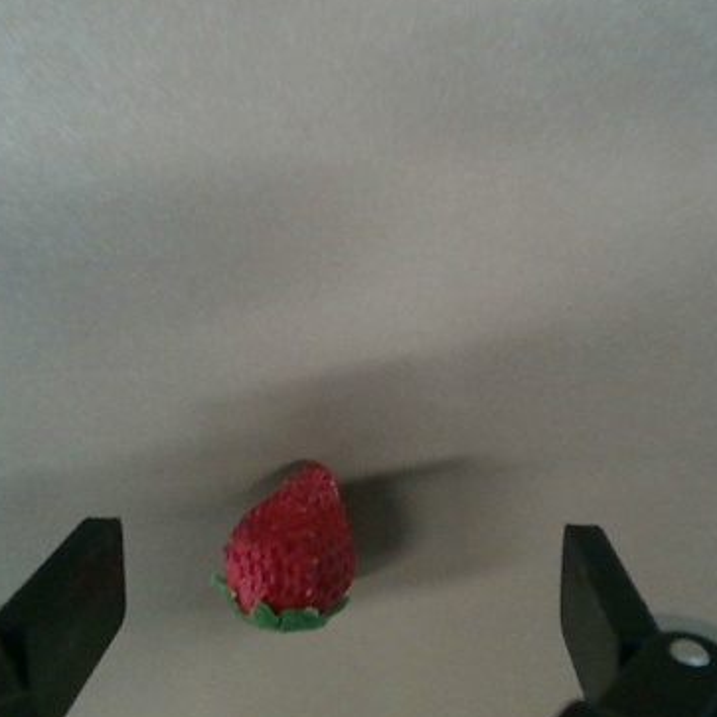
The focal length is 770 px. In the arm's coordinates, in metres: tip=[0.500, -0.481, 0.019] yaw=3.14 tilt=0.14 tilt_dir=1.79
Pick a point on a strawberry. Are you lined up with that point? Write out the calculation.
Strawberry: pixel (291, 552)
Where the gripper would land: (345, 532)
Gap right in the picture ≈ -0.012 m
Gap up in the picture ≈ 0.000 m
Picture right, in the arm's axes = (cos(yaw), sin(yaw)) = (cos(3.14), sin(3.14)) = (-1.000, 0.002)
Picture up, in the arm's axes = (-sin(yaw), cos(yaw)) = (-0.002, -1.000)
Move = gap right * picture right + gap up * picture up = -0.012 * (-1.000, 0.002) + 0.000 * (-0.002, -1.000) = (0.012, 0.000) m
New position = tip + move = (0.500, -0.481) + (0.012, 0.000) = (0.512, -0.481) m
Distance to move = sqrt(0.012^2 + 0.000^2) = 0.012 m
Lined up (within 0.02 m)? 0.012 < 0.02, so yes
